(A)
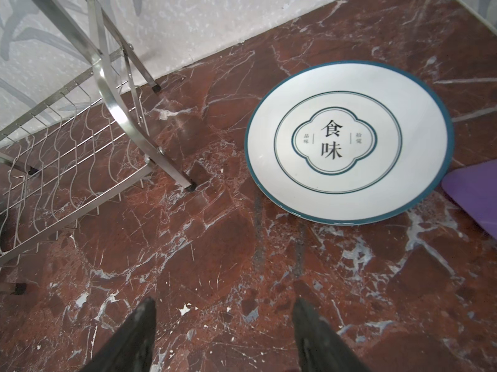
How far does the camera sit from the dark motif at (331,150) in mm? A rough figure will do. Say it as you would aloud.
Two hundred sixty-two millimetres.
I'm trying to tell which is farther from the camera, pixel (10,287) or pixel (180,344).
Pixel (10,287).
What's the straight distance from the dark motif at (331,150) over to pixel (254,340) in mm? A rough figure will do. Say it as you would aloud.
Two hundred nine millimetres.
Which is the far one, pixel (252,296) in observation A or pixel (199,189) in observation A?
Pixel (199,189) in observation A.
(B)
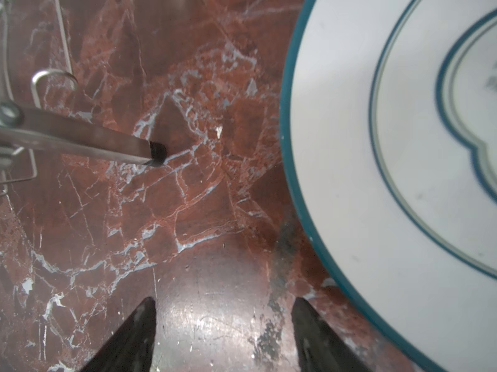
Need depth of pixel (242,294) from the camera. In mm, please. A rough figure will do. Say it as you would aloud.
One hundred twenty-three millimetres.
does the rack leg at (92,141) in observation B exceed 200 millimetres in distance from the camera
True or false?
False.
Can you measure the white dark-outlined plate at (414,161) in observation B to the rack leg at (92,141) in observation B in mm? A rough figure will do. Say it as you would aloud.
One hundred forty-one millimetres.
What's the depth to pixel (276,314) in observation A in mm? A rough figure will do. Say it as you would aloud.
Two hundred twelve millimetres.
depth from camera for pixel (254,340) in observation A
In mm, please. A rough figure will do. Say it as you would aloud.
Two hundred six millimetres.
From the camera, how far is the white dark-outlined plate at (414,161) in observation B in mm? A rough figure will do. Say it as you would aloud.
Ninety-six millimetres.
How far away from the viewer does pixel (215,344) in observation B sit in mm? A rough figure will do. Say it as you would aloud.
One hundred twenty-eight millimetres.
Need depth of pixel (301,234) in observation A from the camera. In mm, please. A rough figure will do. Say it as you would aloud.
Two hundred thirty-seven millimetres.
